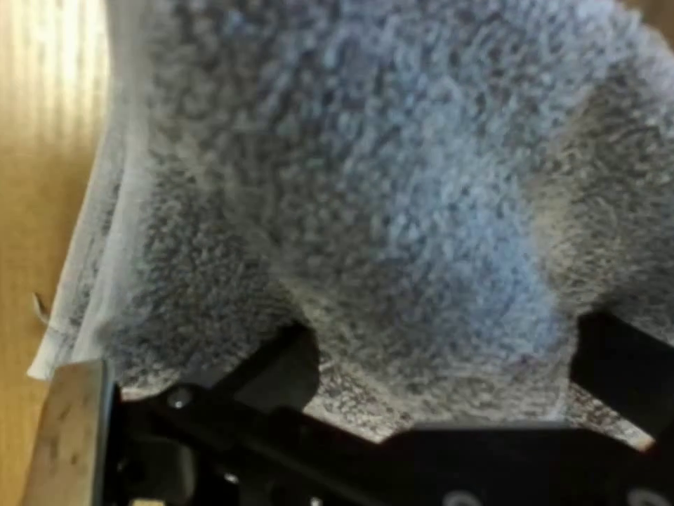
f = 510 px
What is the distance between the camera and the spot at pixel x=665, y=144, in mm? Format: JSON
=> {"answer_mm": 112}
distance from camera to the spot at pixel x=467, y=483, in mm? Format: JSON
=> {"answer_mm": 75}
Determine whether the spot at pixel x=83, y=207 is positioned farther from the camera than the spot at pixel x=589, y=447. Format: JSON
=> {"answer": true}
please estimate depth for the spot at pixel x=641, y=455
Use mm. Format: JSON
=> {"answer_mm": 81}
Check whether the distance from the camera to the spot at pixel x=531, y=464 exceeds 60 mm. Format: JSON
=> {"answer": true}
